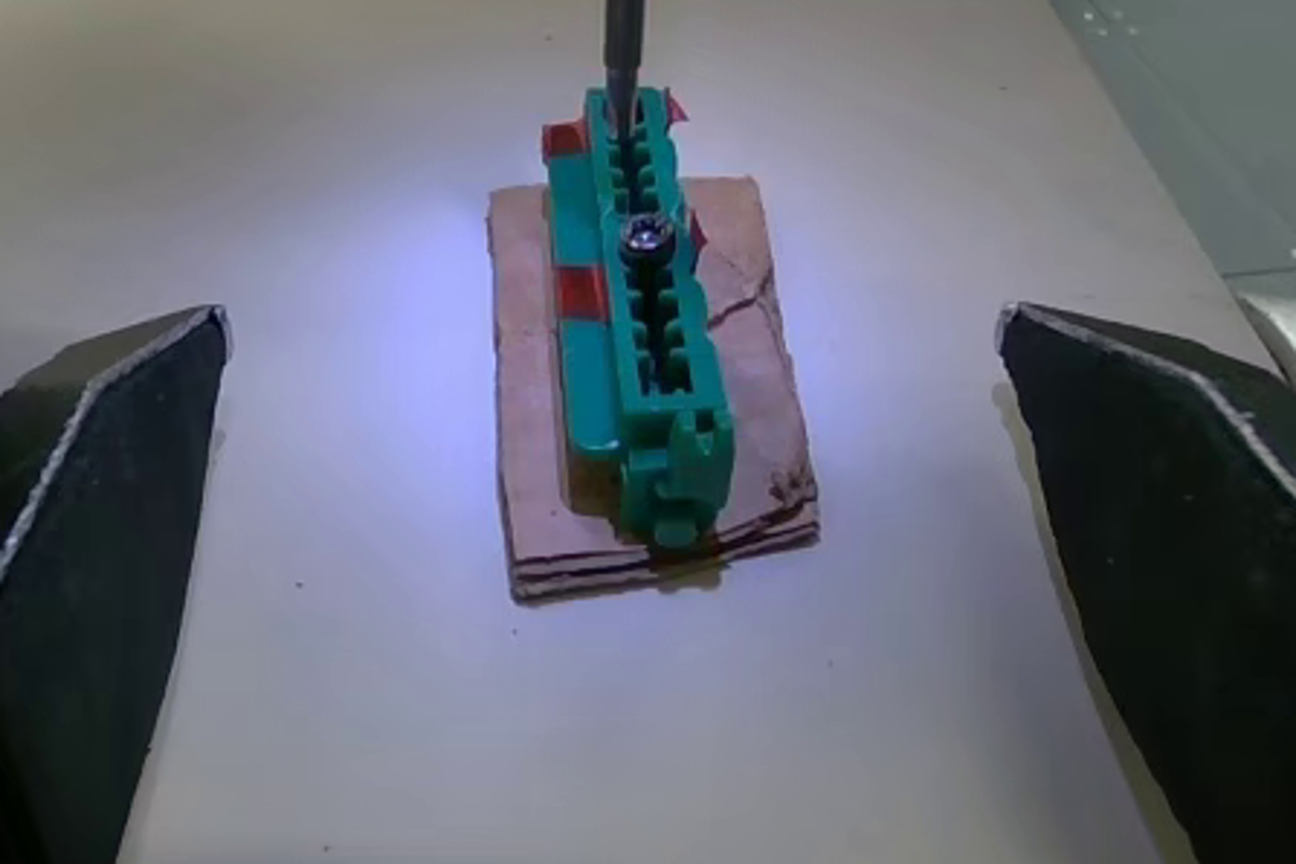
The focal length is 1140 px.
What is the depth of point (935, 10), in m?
0.15
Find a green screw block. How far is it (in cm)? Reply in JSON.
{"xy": [639, 369], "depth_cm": 9.1}
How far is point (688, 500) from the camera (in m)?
0.09
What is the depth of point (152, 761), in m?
0.09
